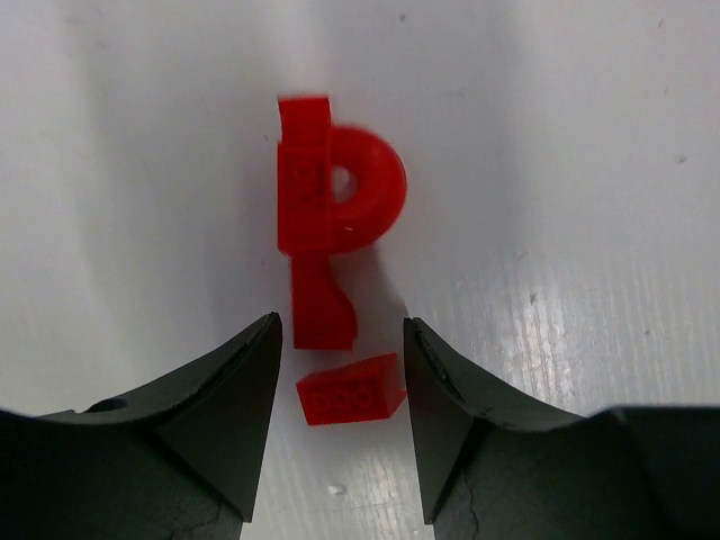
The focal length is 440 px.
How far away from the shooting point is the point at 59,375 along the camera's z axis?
16.1cm

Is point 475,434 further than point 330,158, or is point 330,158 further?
point 330,158

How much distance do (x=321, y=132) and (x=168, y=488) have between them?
0.334ft

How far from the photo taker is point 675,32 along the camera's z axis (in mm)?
142

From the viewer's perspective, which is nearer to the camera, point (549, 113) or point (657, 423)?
point (657, 423)

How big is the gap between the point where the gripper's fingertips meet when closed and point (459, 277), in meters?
0.044

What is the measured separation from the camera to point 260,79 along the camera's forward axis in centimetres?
14.8

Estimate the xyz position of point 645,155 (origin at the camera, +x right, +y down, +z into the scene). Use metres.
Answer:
(0.096, -0.039, 0.145)

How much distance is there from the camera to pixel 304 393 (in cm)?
14.1

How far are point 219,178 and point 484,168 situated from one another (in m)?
0.090

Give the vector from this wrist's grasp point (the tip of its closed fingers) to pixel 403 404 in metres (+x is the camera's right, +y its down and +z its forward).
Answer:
(0.022, 0.029, 0.007)

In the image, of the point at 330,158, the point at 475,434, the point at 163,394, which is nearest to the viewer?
the point at 475,434

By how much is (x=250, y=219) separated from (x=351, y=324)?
0.165 feet

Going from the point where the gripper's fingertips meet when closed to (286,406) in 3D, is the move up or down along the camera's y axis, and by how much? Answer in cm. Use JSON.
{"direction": "down", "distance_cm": 3.0}

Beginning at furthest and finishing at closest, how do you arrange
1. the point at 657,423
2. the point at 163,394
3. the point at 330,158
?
the point at 330,158 → the point at 163,394 → the point at 657,423

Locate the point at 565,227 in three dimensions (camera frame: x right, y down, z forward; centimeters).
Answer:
(7.0, -1.5, 14.8)

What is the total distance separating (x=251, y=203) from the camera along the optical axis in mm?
152

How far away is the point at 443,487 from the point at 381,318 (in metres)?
0.077

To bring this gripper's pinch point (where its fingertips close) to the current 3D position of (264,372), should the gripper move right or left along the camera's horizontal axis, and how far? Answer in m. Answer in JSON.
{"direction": "left", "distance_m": 0.020}

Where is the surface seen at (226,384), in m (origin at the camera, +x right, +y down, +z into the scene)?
(-0.027, 0.023, 0.090)

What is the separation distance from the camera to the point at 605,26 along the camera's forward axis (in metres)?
0.142

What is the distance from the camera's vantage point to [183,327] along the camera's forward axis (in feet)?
0.515

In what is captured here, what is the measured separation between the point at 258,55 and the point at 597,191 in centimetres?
12.3

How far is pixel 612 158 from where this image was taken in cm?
14.6

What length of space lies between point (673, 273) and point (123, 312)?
0.632ft

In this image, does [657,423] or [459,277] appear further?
[459,277]

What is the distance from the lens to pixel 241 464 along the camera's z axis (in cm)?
10.1
